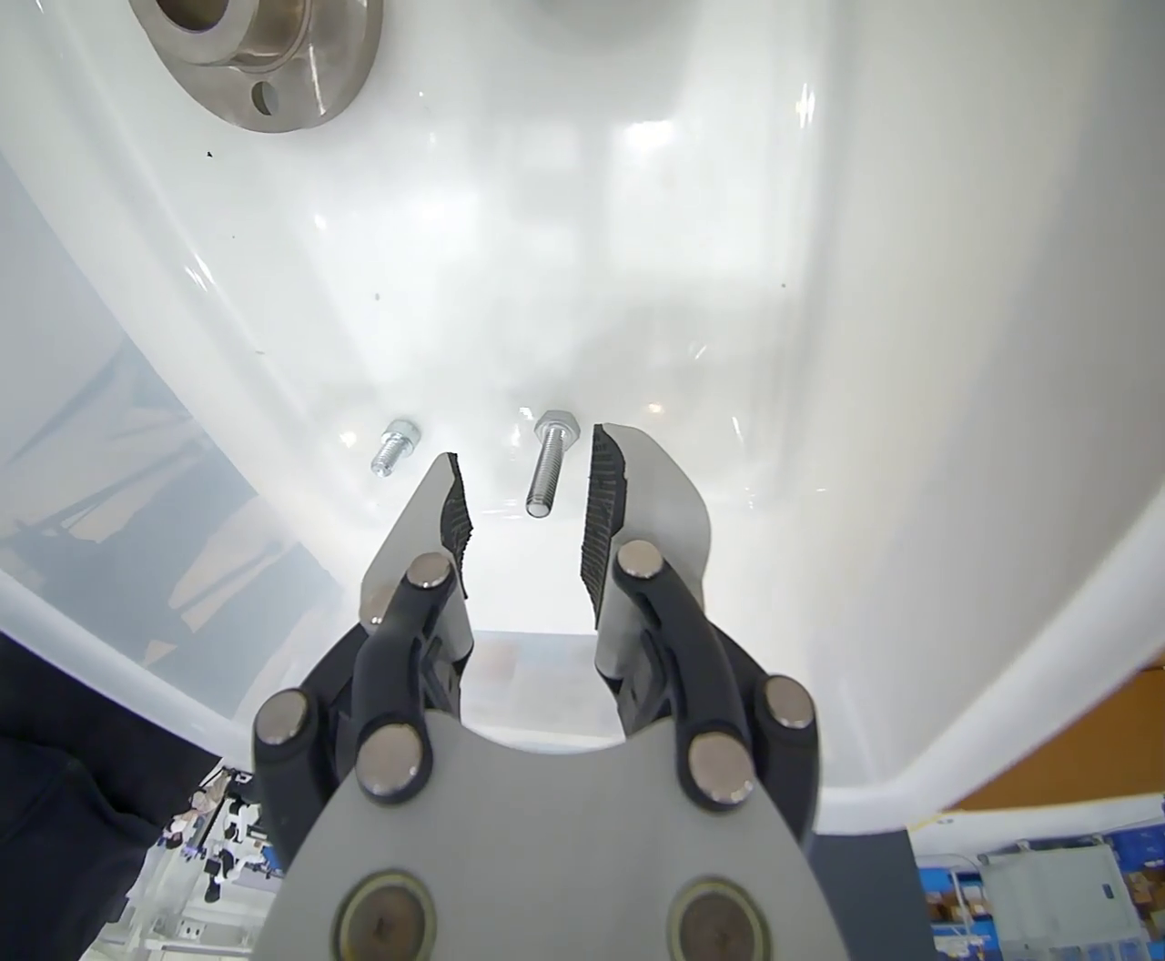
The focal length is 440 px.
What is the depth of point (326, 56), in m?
0.086
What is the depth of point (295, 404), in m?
0.160
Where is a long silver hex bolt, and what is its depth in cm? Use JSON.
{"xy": [546, 464], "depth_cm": 13.9}
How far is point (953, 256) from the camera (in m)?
0.100
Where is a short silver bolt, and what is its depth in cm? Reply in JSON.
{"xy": [393, 447], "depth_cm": 15.7}
